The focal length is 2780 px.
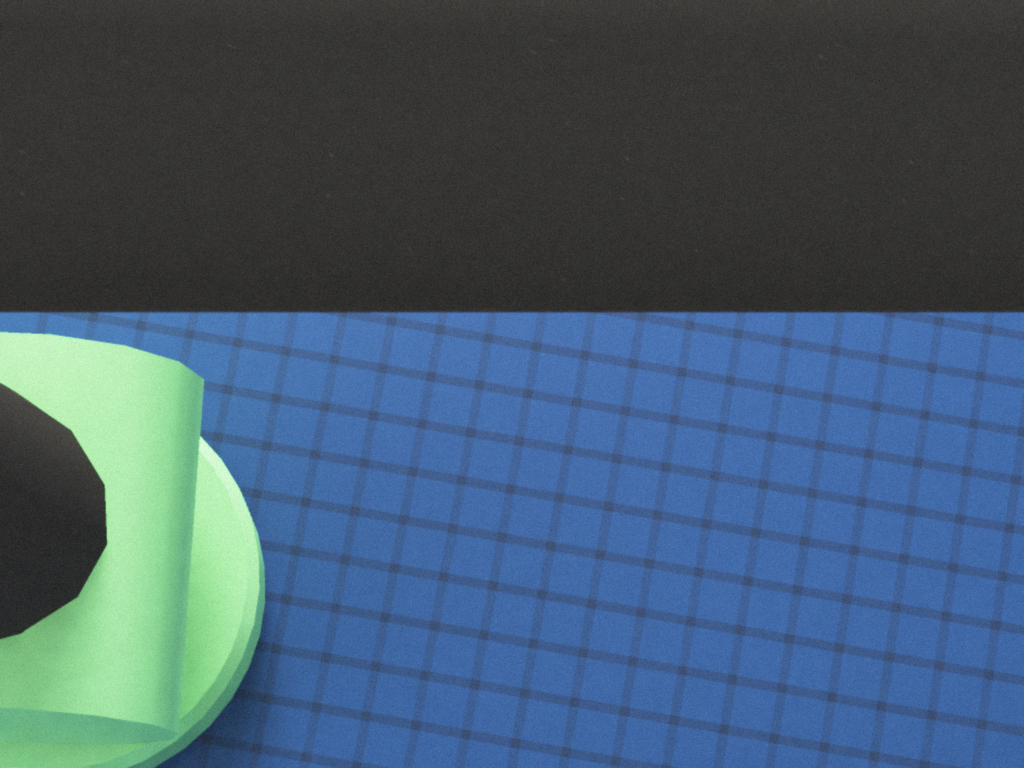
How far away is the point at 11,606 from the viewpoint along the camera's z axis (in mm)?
831

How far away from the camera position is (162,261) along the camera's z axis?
1.601ft

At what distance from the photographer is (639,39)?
48.8 centimetres

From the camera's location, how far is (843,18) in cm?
49.7

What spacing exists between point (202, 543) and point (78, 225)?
507 millimetres

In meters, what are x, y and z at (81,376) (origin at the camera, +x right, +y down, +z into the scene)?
(-0.136, -0.002, 0.876)

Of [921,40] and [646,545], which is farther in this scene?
[646,545]

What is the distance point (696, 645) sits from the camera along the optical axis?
3.305 ft

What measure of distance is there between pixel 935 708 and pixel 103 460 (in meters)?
0.323

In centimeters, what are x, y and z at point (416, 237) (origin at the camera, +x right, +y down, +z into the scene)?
(-1.7, -2.6, 49.2)

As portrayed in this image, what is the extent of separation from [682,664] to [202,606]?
0.175m

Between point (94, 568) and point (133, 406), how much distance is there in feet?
0.179

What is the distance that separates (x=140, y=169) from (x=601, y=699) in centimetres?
55.7

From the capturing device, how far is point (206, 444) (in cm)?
99.1

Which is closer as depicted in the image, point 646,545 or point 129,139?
point 129,139

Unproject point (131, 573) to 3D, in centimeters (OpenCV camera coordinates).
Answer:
(-12.0, 6.0, 87.5)

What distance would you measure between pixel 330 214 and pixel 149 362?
415mm

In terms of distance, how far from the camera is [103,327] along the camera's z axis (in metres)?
1.032

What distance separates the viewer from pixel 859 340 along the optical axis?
1034 mm

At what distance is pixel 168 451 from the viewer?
0.894 m
